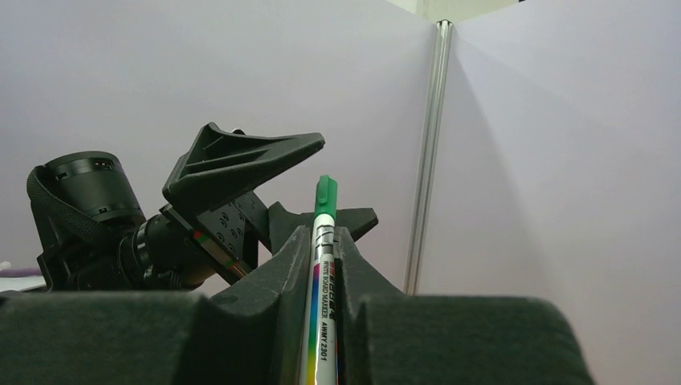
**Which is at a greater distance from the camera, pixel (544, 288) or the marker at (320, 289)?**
pixel (544, 288)

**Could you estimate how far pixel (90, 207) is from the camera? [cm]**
about 23.3 cm

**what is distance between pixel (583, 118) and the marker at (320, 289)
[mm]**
about 723 mm

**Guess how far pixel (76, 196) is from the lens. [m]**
about 0.234 m

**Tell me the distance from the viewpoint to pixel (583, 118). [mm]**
about 634 mm

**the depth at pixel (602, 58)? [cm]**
about 61.1 cm

